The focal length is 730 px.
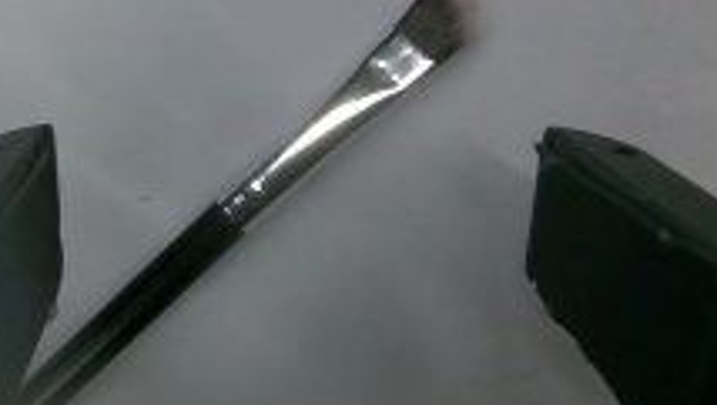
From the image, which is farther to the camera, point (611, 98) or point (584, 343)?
point (611, 98)

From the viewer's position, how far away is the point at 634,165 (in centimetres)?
8.7

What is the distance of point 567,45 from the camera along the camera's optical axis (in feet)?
0.405

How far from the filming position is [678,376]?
0.251 ft

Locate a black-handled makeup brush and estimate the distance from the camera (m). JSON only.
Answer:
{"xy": [326, 128], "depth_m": 0.121}

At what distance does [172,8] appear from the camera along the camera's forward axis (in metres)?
0.119

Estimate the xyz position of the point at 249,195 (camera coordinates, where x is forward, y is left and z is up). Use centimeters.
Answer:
(12.1, 1.8, 0.1)

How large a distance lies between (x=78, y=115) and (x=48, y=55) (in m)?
0.012

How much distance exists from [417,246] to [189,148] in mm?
41

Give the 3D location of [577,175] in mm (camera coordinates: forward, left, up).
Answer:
(87, -24, 3)

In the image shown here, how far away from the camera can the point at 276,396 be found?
0.410ft

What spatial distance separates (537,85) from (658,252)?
0.173 ft

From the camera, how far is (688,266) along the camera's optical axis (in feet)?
0.239

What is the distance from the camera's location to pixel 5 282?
73 mm

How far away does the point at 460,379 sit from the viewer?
0.415ft

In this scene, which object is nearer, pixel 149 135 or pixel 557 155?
pixel 557 155

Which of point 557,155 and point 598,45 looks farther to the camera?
point 598,45
